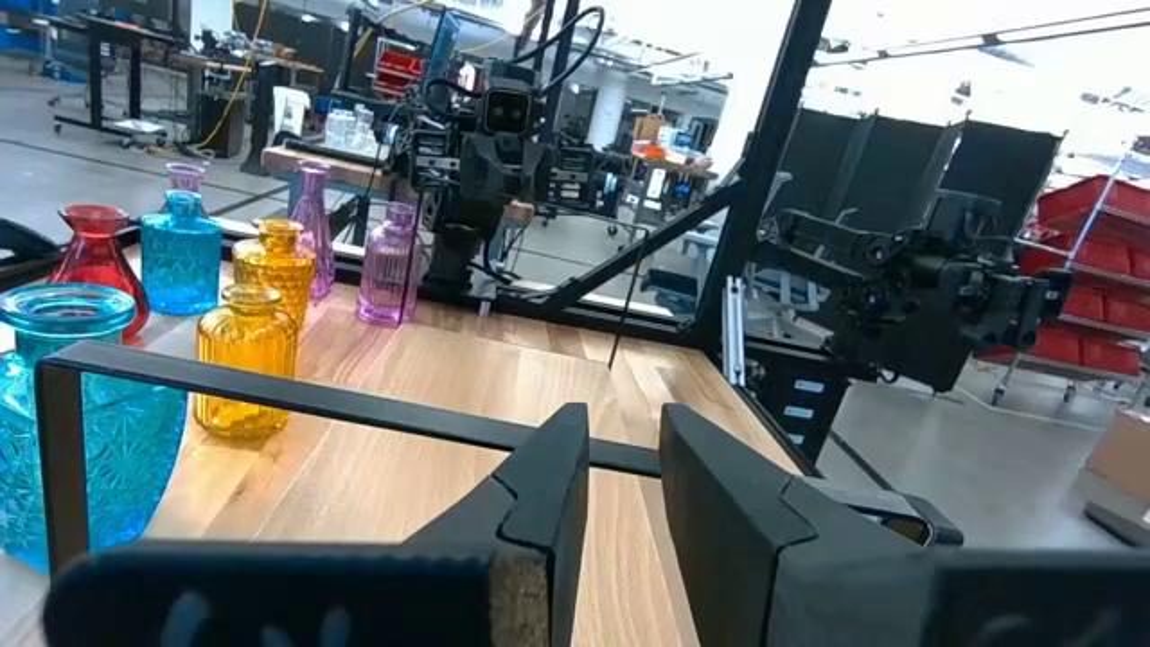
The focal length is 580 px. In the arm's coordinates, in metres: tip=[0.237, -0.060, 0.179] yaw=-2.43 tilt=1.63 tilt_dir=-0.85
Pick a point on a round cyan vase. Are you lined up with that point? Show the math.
Round cyan vase: at (65, 313)
Going straight down, the gripper lands: below the picture
Error right in the picture ≈ -0.226 m
Error up in the picture ≈ 0.145 m
Picture right, in the arm's axes = (cos(yaw), sin(yaw)) = (cos(-2.43), sin(-2.43)) = (-0.757, -0.653)
Picture up, in the arm's axes = (-sin(yaw), cos(yaw)) = (0.653, -0.757)
Move = error right × picture right + error up × picture up = -0.226 × (-0.757, -0.653) + 0.145 × (0.653, -0.757) = (0.266, 0.038) m
New position = tip + move = (0.237, -0.060) + (0.266, 0.038) = (0.503, -0.022) m
Length of the move = √(0.266² + 0.038²) = 0.269 m
Lined up (within 0.02 m)? 0.269 ≥ 0.02, so no
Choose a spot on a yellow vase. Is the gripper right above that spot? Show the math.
Yellow vase: at (245, 333)
Going straight down, the gripper lands: below the picture
Error right in the picture ≈ -0.206 m
Error up in the picture ≈ 0.257 m
Picture right, in the arm's axes = (cos(yaw), sin(yaw)) = (cos(-2.43), sin(-2.43)) = (-0.757, -0.653)
Picture up, in the arm's axes = (-sin(yaw), cos(yaw)) = (0.653, -0.757)
Move = error right × picture right + error up × picture up = -0.206 × (-0.757, -0.653) + 0.257 × (0.653, -0.757) = (0.324, -0.060) m
New position = tip + move = (0.237, -0.060) + (0.324, -0.060) = (0.561, -0.120) m
Length of the move = √(0.324² + (-0.060)²) = 0.330 m
Lined up (within 0.02 m)? 0.330 ≥ 0.02, so no
